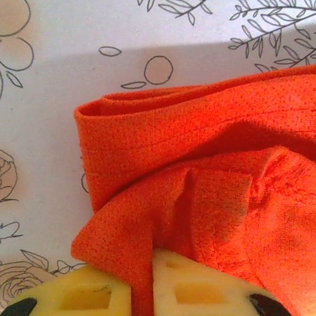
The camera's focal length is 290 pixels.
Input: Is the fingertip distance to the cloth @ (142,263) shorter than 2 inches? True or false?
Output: True
